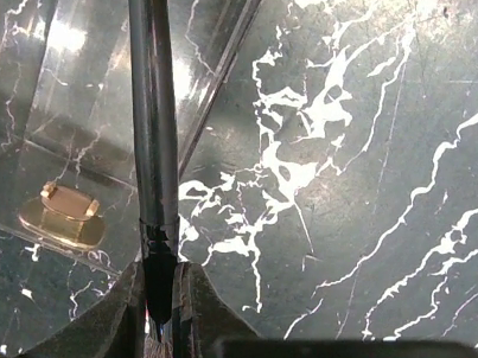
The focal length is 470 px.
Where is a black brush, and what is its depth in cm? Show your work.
Pixel: (155, 130)
Endpoints: (137, 169), (177, 167)
Apparent size = √((177 - 137)² + (169 - 167)²) = 40 px
Real size ≈ 1.1 cm
Distance from the camera = focal length × real size / apparent size = 470 × 1.1 / 40 = 12.9 cm
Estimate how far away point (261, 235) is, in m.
0.248
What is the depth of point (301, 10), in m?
0.192
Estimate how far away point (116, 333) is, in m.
0.086
